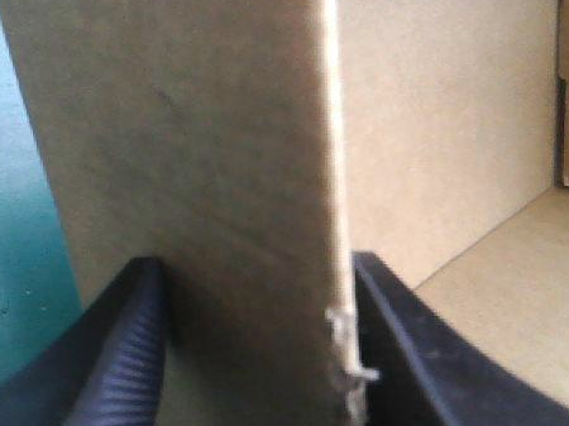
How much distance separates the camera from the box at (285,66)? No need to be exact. 3 inches
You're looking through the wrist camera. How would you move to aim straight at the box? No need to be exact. 0 inches to the right, 2 inches up
